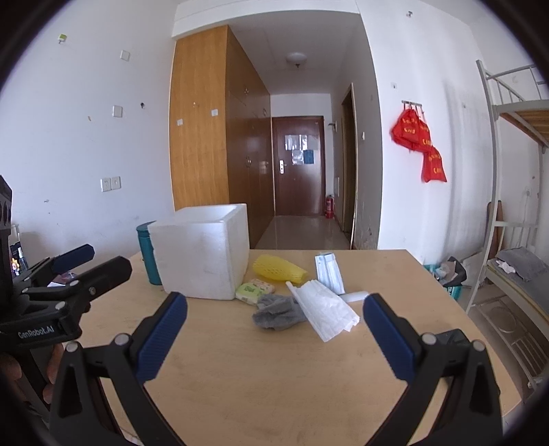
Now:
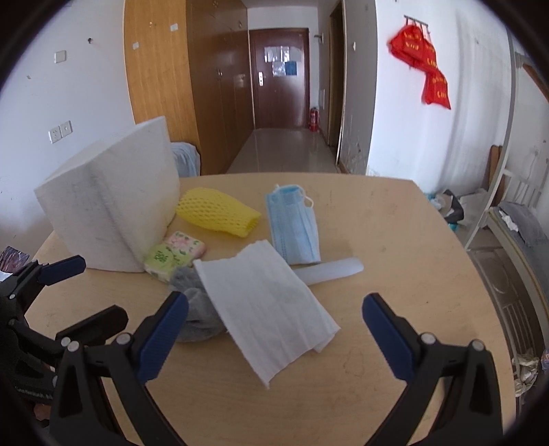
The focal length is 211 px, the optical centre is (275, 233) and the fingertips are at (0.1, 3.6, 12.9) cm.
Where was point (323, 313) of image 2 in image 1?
[351, 311]
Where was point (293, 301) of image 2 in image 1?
[336, 305]
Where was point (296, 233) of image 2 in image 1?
[332, 279]
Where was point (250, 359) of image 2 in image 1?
[317, 330]
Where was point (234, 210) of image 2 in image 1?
[292, 267]
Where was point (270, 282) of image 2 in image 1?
[323, 297]
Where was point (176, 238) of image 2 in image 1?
[255, 282]
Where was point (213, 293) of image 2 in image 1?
[298, 296]
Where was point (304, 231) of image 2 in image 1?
[337, 278]
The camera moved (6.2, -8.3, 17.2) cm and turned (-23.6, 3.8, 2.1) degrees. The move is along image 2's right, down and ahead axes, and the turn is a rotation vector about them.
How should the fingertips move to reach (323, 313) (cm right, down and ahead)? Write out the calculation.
Same point in image 1: (351, 311)
Lens distortion: small
With the camera's turn undone = (351, 311) rotated by (23.6, -3.8, -2.1) degrees = (333, 218)
Disparity in y = 218 − 313 = -95 px
Pixels from centre = 218 − 233 = -15 px
Depth = (focal length × move down − pixels from centre × move ahead) ÷ disparity = (211 × (-8.3) − (-15) × 17.2) ÷ (-95) = (-1751.3 − (-258)) ÷ (-95) = -1493.3 ÷ (-95) = 15.7 cm
Right of the camera ≈ 3.8 cm
Down from the camera ≈ 6.3 cm
Offset = (right, down, depth) − fingertips = (3.8, 6.3, 15.7) − (0.1, 3.6, 12.9) = (3.7, 2.7, 2.8) cm
Would the fingertips close on that exact spot? no
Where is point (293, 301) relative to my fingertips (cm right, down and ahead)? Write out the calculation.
Same point in image 1: (336, 305)
Lens distortion: too large to triangulate
Depth ≈ 17.1 cm
Right of the camera ≈ 1.6 cm
Down from the camera ≈ 5.7 cm
Offset = (right, down, depth) − fingertips = (1.6, 5.7, 17.1) − (0.1, 3.6, 12.9) = (1.5, 2.1, 4.2) cm
Would the fingertips close on that exact spot? no
